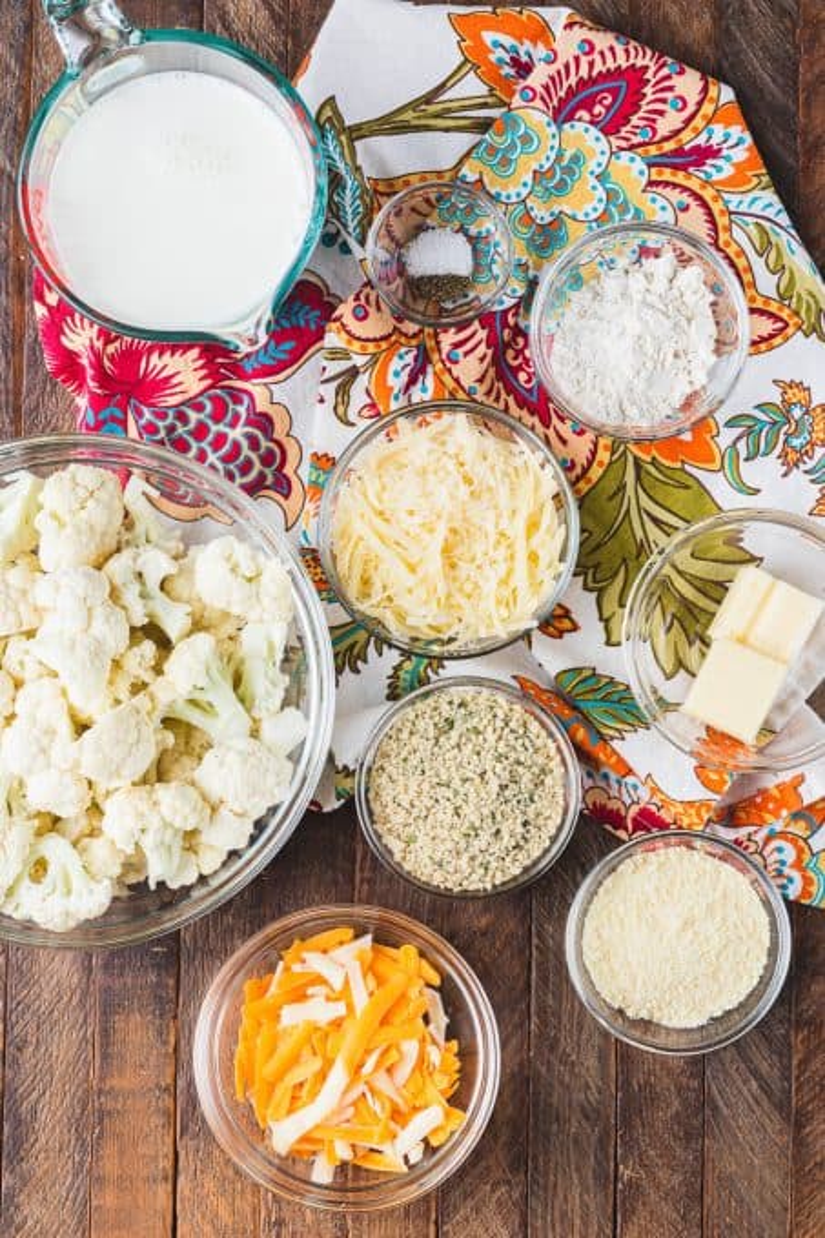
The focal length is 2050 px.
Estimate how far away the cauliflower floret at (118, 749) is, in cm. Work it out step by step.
Edges: (118, 706), (118, 788)
True size ≈ 3.3 cm
Apparent size = 788 - 706 = 82 px
Depth = focal length × true size / apparent size = 2050 × 3.3 / 82 = 82.5 cm
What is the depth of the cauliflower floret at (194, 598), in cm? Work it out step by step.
Edges: (209, 543), (209, 631)
True size ≈ 3.6 cm
Apparent size = 631 - 543 = 88 px
Depth = focal length × true size / apparent size = 2050 × 3.6 / 88 = 83.9 cm
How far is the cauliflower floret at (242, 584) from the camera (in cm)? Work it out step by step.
Edges: (192, 578), (289, 578)
True size ≈ 4.0 cm
Apparent size = 289 - 192 = 97 px
Depth = focal length × true size / apparent size = 2050 × 4.0 / 97 = 84.5 cm
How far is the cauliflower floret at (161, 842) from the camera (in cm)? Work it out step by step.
Edges: (175, 781), (175, 889)
True size ≈ 4.4 cm
Apparent size = 889 - 781 = 108 px
Depth = focal length × true size / apparent size = 2050 × 4.4 / 108 = 83.5 cm
